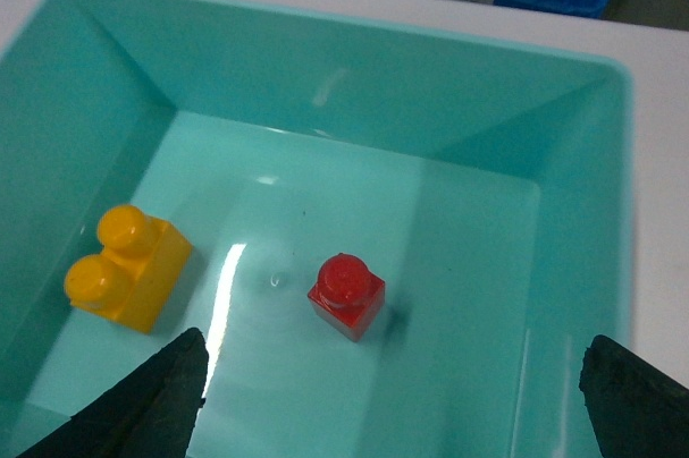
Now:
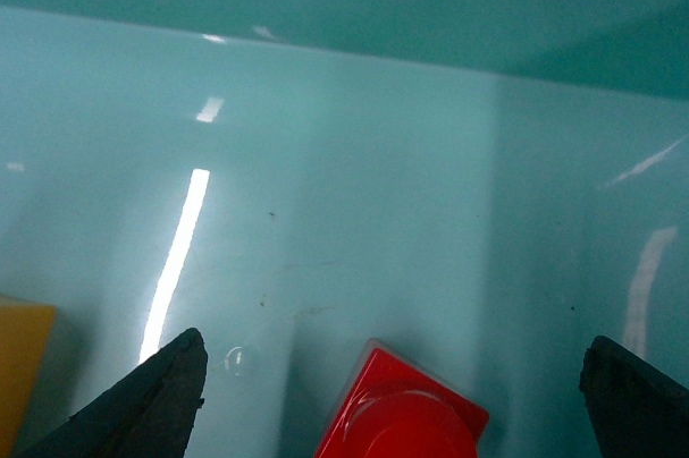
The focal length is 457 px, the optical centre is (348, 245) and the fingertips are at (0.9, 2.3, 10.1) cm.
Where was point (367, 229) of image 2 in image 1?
[350, 224]
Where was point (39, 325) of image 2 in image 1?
[187, 250]
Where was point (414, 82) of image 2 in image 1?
[386, 160]
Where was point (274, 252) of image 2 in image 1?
[302, 230]
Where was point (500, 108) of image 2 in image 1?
[425, 174]
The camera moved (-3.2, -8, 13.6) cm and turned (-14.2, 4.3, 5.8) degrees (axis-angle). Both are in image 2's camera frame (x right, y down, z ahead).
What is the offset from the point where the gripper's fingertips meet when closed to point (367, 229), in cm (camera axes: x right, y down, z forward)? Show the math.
Match in image 1: (350, 224)
Lens distortion: small
With the camera's turn undone = (350, 224) rotated by (14.2, -4.3, -5.8) degrees = (307, 108)
Shift in y = 108 − 229 = -121 px
Pixels from centre = 108 − 245 = -137 px
Depth = (focal length × move down − pixels from centre × move ahead) / shift = (457 × (-8) − (-137) × 13.6) / (-121) = (-3656 − (-1863.2)) / (-121) = -1792.8 / (-121) = 14.8 cm
Right of the camera = (x − centre x) × depth / focal length = (367 − 348) × 14.8 / 457 = 0.6 cm
Down from the camera = (y − centre y) × depth / focal length = (229 − 245) × 14.8 / 457 = -0.5 cm
Offset = (right, down, depth) − fingertips = (0.6, -0.5, 14.8) − (0.9, 2.3, 10.1) = (-0.3, -2.8, 4.7) cm
Is that point where the fingertips would close? no
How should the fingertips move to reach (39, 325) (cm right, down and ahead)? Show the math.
Match in image 1: (187, 250)
Lens distortion: small
With the camera's turn undone = (187, 250) rotated by (14.2, -4.3, -5.8) degrees = (138, 152)
Shift in y = 152 − 325 = -173 px
Pixels from centre = 152 − 245 = -93 px
Depth = (focal length × move down − pixels from centre × move ahead) / shift = (457 × (-8) − (-93) × 13.6) / (-173) = (-3656 − (-1264.8)) / (-173) = -2391.2 / (-173) = 13.8 cm
Right of the camera = (x − centre x) × depth / focal length = (39 − 348) × 13.8 / 457 = -9.3 cm
Down from the camera = (y − centre y) × depth / focal length = (325 − 245) × 13.8 / 457 = 2.4 cm
Offset = (right, down, depth) − fingertips = (-9.3, 2.4, 13.8) − (0.9, 2.3, 10.1) = (-10.2, 0.1, 3.7) cm
Is that point where the fingertips would close? no
